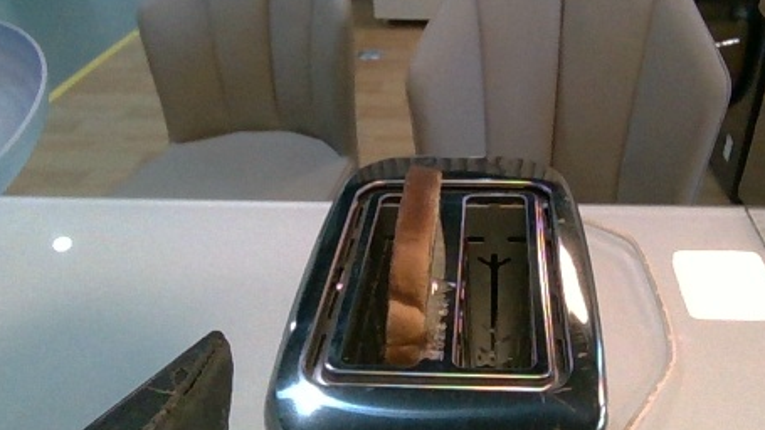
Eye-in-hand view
**Question:** Please report the left/right offset of the bread at (414, 262) from the gripper. [cm]
**Answer:** 2.6 cm left.

**Question:** Tell me the distance from the viewpoint to the bread at (414, 262). [cm]
**Answer:** 32.2 cm.

